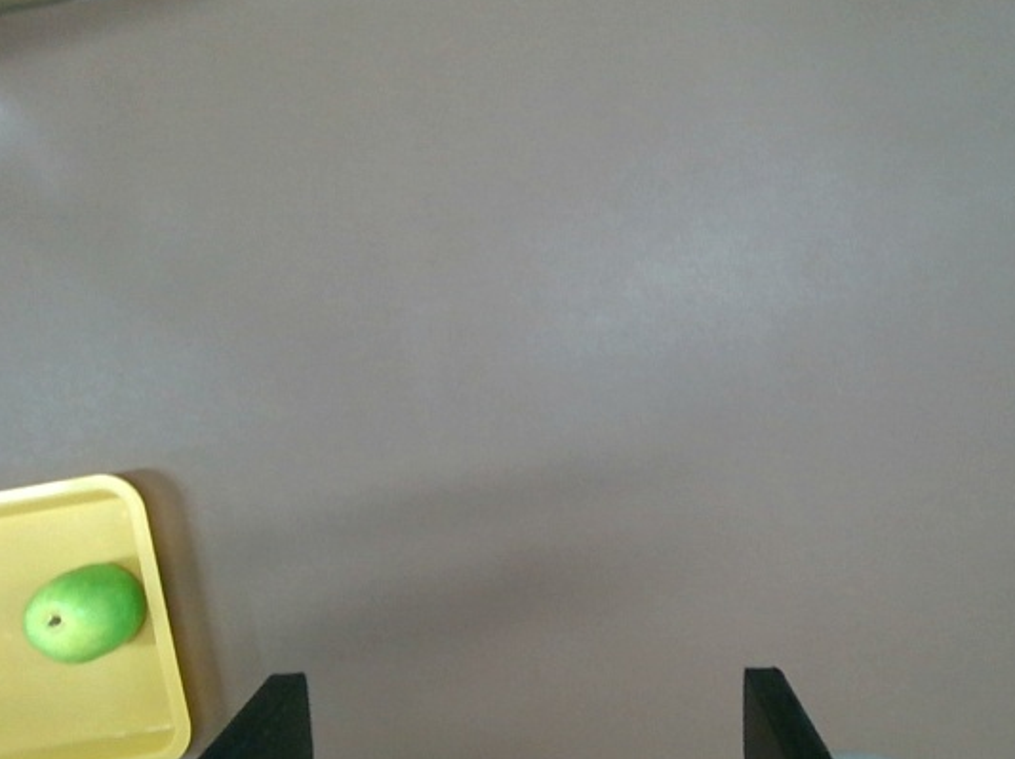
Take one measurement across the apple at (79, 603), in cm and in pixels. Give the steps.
Actual span ≈ 7.4 cm
Opposite edges: (66, 572), (101, 654)
Span in pixels = sqrt((101 - 66)^2 + (654 - 572)^2) = 89 px
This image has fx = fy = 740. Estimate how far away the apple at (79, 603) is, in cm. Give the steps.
Depth = focal length * actual span / span in pixels = 740 * 7.4 / 89 = 61.5 cm
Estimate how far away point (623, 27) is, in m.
0.612
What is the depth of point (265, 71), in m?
0.626
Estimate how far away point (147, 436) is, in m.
0.652
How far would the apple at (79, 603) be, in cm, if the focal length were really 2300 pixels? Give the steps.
Depth = focal length * actual span / span in pixels = 2300 * 7.4 / 89 = 191.2 cm
